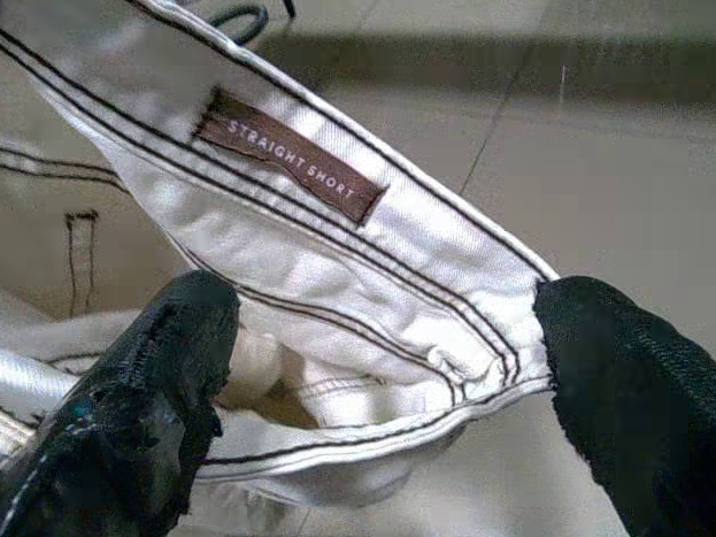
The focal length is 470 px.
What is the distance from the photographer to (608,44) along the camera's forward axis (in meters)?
1.00

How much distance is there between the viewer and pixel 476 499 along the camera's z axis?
0.72 meters

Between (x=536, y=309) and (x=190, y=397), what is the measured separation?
0.248 ft

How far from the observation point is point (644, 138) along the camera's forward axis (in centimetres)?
91.4

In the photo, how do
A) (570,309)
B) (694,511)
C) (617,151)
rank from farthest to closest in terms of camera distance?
1. (617,151)
2. (570,309)
3. (694,511)

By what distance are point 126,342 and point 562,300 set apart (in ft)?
0.27

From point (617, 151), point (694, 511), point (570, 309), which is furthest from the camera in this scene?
point (617, 151)

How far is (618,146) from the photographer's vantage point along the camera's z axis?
0.92 meters

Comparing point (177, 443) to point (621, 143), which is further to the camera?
point (621, 143)

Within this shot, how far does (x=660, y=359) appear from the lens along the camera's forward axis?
6.7 cm

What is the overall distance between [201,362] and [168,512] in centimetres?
2.4

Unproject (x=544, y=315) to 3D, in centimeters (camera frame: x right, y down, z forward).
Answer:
(4.1, 1.0, 10.0)

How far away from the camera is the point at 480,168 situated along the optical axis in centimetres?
96.1

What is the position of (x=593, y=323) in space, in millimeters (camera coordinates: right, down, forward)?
(42, 10, 82)

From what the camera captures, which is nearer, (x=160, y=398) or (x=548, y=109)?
(x=160, y=398)

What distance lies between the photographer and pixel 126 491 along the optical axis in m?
0.06

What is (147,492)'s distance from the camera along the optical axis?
0.221 feet

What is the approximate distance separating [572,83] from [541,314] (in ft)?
3.49

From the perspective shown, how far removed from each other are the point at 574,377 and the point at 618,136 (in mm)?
1013

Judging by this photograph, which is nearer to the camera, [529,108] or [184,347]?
[184,347]

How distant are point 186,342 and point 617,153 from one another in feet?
3.38

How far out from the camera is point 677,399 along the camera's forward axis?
2.51 inches

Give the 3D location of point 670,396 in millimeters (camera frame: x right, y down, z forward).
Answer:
(44, 18, 65)
